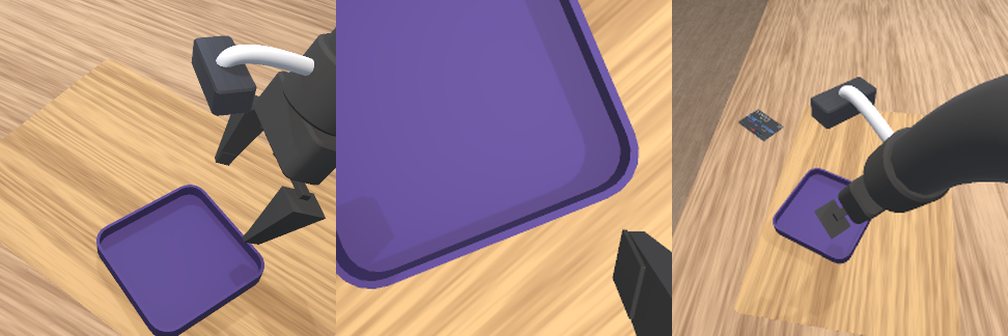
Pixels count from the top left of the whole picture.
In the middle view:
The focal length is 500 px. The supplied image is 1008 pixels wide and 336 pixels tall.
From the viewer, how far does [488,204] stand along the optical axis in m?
0.218

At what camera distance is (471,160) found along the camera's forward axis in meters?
0.216

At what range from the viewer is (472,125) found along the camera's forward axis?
0.708 ft

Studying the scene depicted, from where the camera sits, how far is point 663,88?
22.1 centimetres

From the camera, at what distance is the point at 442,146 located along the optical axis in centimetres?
21.6

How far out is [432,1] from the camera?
0.696 ft
